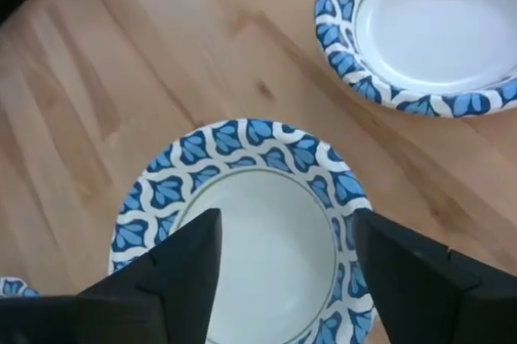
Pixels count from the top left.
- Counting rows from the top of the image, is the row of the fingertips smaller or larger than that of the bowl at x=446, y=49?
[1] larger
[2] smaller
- [1]
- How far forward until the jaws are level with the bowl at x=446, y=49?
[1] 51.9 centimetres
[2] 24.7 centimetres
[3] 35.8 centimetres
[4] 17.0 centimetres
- [4]
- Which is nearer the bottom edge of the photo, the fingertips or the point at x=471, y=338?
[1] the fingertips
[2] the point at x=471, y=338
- [2]
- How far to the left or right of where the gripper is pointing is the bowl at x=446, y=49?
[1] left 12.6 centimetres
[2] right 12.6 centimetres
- [2]
